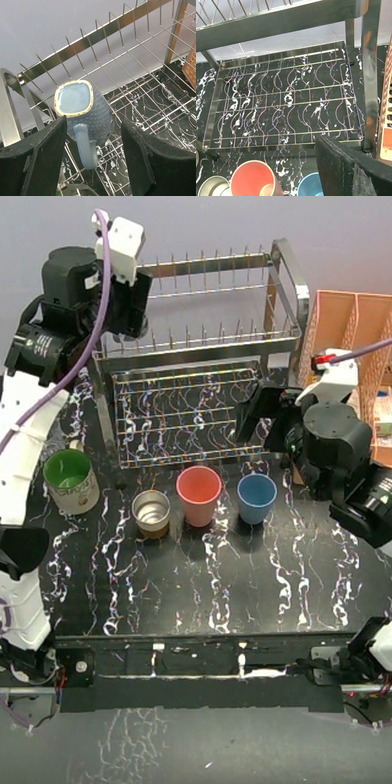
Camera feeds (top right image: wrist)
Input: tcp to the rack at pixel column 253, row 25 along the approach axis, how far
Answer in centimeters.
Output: 14 centimeters.
